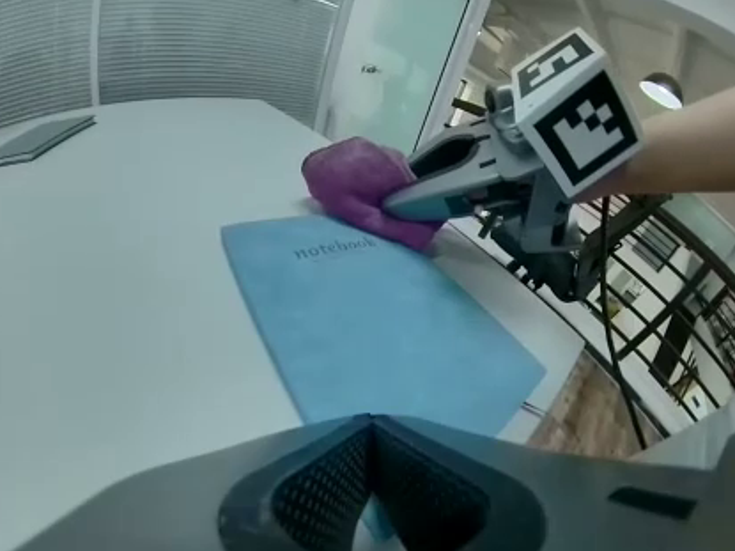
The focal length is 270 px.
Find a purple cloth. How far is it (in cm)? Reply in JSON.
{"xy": [348, 176], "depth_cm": 21.3}
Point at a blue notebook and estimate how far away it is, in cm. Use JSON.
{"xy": [363, 326], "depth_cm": 15.5}
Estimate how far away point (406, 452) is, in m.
0.08
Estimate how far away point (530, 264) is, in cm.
114.0
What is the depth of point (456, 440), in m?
0.08
